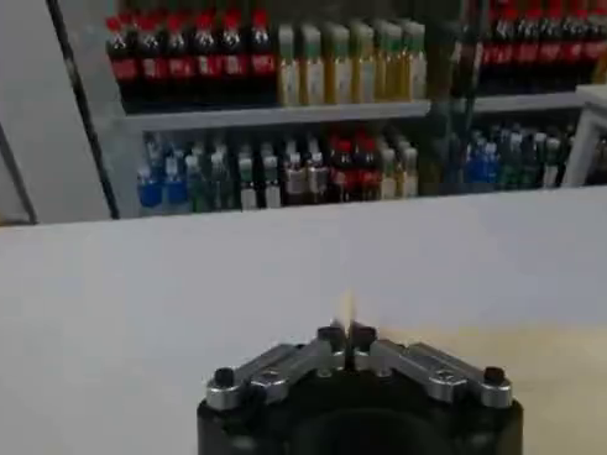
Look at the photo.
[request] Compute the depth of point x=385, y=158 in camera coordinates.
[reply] 1.26 m
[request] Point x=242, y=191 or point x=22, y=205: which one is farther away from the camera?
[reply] point x=22, y=205
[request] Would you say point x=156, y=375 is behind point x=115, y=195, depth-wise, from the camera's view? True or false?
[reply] false
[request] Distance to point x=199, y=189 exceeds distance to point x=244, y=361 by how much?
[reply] 0.96 m
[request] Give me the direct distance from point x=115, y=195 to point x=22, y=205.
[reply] 1.02 m
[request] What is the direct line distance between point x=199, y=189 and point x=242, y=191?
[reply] 0.13 m
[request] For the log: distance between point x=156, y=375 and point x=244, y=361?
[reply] 0.06 m
